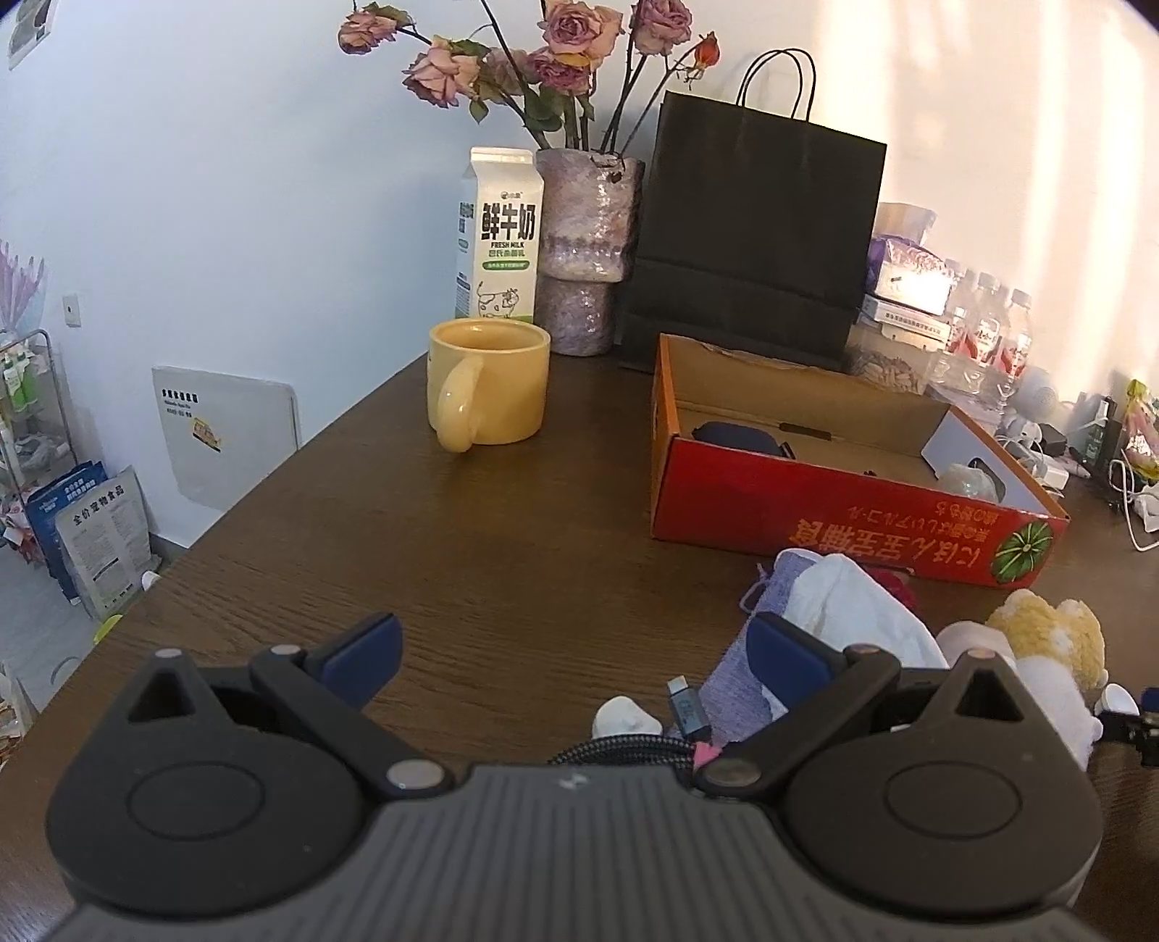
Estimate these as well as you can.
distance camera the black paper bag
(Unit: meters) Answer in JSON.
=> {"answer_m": 0.505}
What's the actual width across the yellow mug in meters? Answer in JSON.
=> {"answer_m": 0.092}
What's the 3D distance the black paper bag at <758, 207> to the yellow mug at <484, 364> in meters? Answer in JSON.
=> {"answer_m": 0.363}
